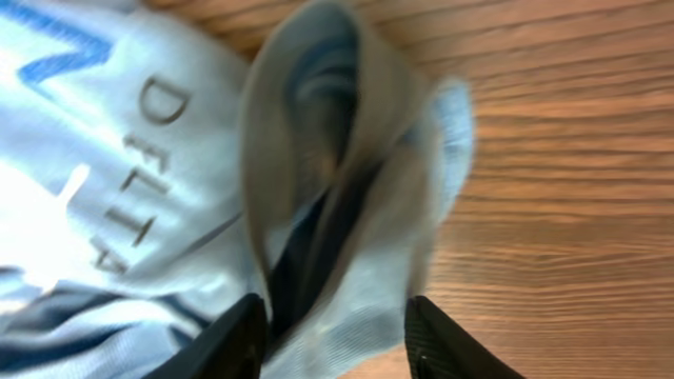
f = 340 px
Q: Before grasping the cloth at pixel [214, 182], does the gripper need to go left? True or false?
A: True.
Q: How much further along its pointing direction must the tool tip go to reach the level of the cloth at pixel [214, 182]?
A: 30 millimeters.
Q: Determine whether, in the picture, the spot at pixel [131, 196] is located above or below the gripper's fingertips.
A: Above.
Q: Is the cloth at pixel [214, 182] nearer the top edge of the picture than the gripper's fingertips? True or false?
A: True.
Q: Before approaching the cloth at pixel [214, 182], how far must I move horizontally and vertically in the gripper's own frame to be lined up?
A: 39 millimeters left and 27 millimeters up.
